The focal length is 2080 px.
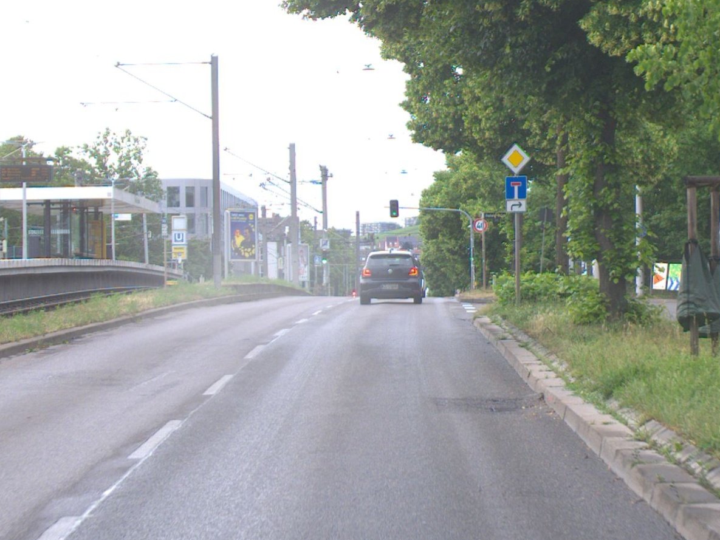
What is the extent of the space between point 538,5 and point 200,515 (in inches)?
669

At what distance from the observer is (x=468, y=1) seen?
30.2 metres

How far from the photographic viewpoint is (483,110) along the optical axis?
60166 mm

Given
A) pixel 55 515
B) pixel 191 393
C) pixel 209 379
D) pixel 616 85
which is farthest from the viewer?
pixel 616 85

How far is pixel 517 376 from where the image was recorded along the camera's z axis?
2293 centimetres

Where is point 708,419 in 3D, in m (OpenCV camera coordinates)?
(2.39, 1.02, 14.30)

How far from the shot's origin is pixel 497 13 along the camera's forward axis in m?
28.9

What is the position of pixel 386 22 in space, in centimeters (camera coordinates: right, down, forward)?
(41, -389, 3294)

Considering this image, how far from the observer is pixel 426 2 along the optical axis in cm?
3218

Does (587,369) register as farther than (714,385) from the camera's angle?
Yes

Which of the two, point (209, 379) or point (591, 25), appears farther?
point (591, 25)

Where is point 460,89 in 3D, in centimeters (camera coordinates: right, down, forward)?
(295, -524, 6091)

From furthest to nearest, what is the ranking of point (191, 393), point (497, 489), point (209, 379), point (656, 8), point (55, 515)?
point (656, 8)
point (209, 379)
point (191, 393)
point (497, 489)
point (55, 515)

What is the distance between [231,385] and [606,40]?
9.52m

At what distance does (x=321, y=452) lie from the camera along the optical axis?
1477 cm

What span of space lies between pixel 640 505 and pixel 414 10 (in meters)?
20.8

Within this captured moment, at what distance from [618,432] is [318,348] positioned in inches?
527

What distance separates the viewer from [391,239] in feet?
181

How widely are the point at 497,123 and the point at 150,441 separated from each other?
4465 cm

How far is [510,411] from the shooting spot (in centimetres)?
1878

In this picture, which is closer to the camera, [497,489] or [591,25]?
[497,489]

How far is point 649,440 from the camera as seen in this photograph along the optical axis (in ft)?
47.3

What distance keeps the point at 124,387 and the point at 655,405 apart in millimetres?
7226
